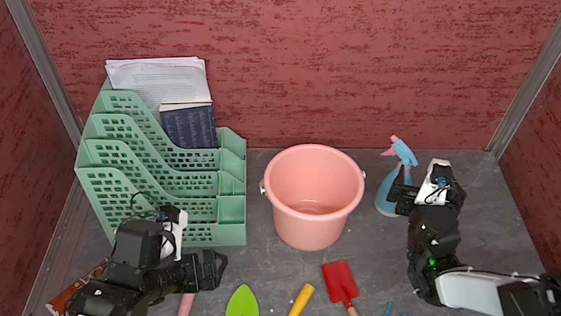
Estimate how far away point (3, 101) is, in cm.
89.7
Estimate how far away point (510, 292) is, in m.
0.510
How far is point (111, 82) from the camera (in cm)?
102.8
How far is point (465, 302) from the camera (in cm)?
64.6
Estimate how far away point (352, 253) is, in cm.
102.5
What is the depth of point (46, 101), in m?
1.080
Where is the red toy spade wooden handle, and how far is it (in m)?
(343, 287), 0.962 m
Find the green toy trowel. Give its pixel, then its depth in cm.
(242, 307), 92.7 cm
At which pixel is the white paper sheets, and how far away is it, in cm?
(174, 81), 103.0 cm
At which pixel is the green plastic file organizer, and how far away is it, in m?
(125, 166), 0.922 m
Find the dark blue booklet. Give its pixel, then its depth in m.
(191, 128), 1.100 m
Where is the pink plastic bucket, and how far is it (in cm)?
(311, 190), 106.8 cm
